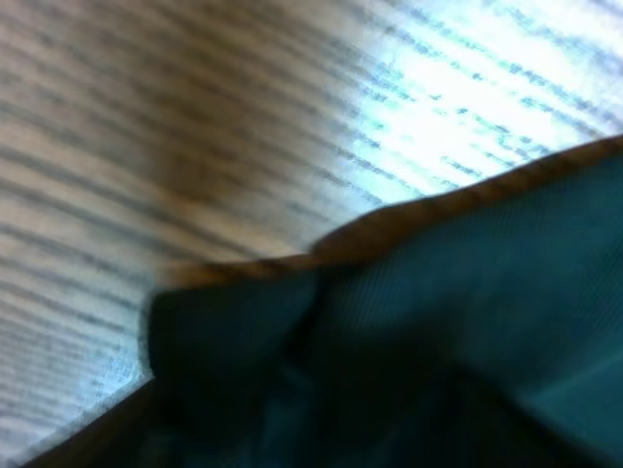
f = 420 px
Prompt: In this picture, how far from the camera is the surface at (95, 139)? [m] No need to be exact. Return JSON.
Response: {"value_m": 0.08}

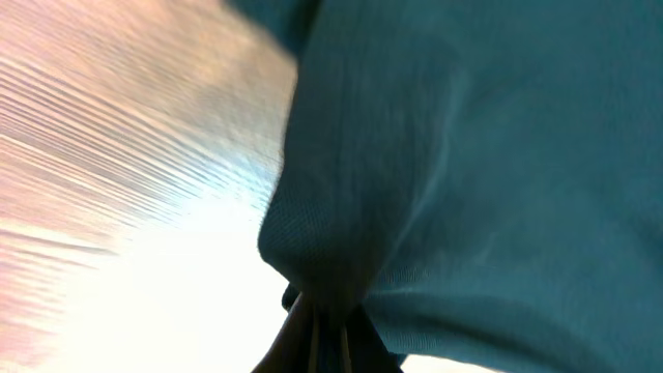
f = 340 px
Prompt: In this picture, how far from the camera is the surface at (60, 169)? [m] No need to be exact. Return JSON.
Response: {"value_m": 0.18}

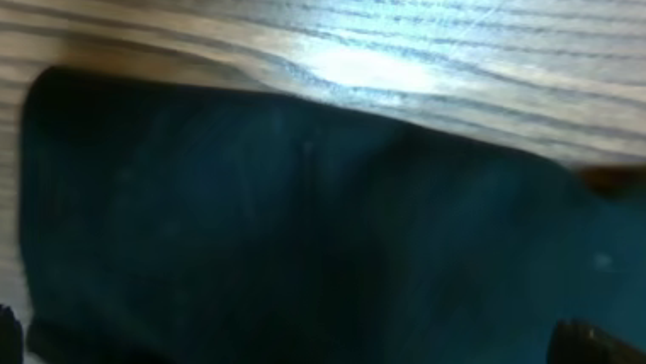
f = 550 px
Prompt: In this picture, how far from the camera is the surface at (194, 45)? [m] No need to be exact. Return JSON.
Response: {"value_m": 0.15}

